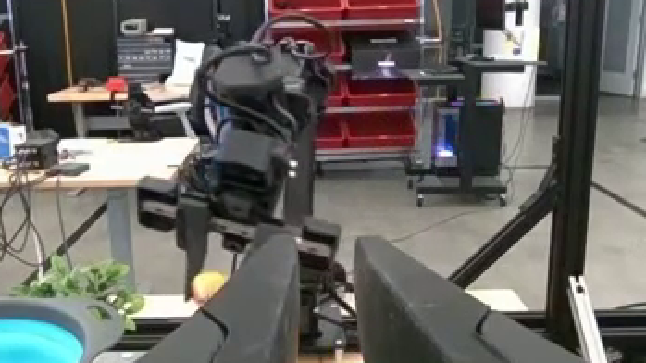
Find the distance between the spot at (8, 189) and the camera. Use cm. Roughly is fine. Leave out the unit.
199
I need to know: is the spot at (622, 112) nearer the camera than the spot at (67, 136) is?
nope
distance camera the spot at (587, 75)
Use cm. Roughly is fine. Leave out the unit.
77
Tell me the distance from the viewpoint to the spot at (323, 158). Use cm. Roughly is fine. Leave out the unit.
490
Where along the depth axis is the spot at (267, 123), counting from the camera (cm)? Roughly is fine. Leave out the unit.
53
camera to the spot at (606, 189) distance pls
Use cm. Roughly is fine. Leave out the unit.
420
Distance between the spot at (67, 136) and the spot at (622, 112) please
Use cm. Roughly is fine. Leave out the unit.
483
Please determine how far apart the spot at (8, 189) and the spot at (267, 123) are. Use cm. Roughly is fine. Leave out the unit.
180
